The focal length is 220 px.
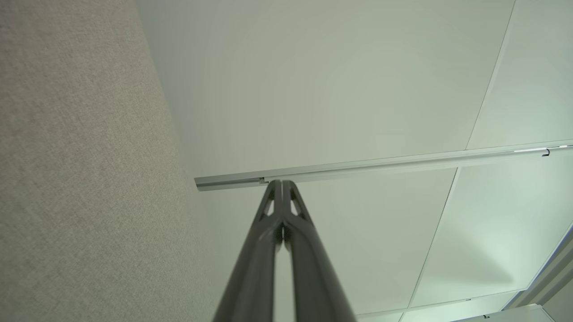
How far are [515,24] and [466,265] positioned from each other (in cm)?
119.8

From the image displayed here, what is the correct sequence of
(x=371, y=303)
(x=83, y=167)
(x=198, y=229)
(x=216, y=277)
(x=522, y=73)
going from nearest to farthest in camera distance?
(x=83, y=167) < (x=198, y=229) < (x=216, y=277) < (x=522, y=73) < (x=371, y=303)

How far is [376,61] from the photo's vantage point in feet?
2.097

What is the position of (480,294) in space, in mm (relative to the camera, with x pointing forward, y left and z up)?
(1373, -1295, -830)

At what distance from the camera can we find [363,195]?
897 mm

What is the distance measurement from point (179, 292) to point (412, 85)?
0.803 m

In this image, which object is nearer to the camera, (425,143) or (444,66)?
(444,66)

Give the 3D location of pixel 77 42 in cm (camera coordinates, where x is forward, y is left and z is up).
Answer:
(18.9, 18.9, 11.6)

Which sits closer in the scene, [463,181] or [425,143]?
[425,143]

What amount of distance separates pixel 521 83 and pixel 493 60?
162 mm

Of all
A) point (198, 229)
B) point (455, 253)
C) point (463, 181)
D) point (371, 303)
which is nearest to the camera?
point (198, 229)

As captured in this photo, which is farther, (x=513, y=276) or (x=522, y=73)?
(x=513, y=276)

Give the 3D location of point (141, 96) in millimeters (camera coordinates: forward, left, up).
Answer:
(290, 193, 99)

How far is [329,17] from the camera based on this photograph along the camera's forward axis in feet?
1.905

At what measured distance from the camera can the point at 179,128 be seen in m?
0.687

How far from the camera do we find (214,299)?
459 mm

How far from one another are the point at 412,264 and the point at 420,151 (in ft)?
2.242

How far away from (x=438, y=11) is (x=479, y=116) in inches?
15.63

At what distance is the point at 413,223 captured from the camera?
997 millimetres

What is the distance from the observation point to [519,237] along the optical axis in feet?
3.647

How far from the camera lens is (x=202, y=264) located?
0.424 meters

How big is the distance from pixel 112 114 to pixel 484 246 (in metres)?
1.608

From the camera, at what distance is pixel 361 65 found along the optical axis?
0.644 meters
